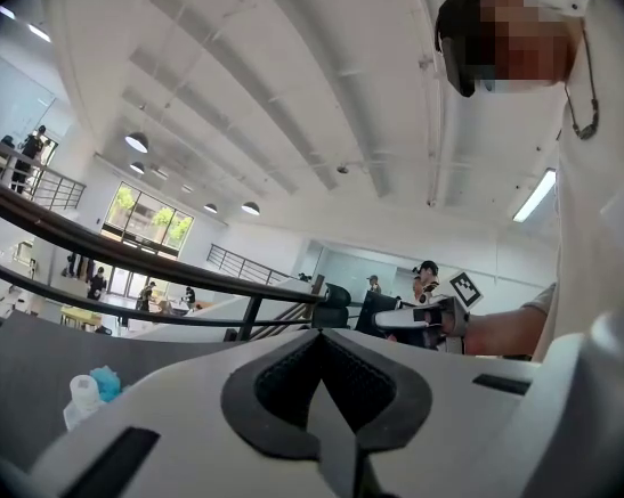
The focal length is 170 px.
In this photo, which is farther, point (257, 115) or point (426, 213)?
point (426, 213)

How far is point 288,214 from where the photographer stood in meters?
4.909

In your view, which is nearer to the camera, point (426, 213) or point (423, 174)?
point (423, 174)

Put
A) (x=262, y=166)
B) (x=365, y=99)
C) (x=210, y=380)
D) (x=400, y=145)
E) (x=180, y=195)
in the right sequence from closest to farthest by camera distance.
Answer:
1. (x=210, y=380)
2. (x=365, y=99)
3. (x=400, y=145)
4. (x=262, y=166)
5. (x=180, y=195)

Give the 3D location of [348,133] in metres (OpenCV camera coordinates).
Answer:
(0.592, -1.929, 2.510)

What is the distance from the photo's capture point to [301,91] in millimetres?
2060

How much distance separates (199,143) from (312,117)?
3209 millimetres

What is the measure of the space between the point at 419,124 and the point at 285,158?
2.774 m

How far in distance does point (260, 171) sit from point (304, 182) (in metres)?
1.168

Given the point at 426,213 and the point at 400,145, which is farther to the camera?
the point at 426,213

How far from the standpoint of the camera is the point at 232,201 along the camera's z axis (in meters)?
5.826

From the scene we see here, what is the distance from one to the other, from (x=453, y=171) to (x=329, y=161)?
232.4cm

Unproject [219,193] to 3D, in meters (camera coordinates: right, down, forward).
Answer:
(-3.304, -1.973, 5.614)

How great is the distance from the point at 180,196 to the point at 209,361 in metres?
6.978

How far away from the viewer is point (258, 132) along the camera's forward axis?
308.8cm

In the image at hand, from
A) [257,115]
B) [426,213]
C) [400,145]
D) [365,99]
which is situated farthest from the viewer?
[426,213]

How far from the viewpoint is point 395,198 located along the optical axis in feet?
11.479

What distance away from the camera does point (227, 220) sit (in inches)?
237.89

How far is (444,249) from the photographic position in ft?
9.734

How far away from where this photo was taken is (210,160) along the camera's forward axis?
3.913 metres

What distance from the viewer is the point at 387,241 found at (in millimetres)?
3557

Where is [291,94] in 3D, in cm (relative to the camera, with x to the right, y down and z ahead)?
(-35.2, -242.5, 214.0)

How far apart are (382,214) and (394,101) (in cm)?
233.3
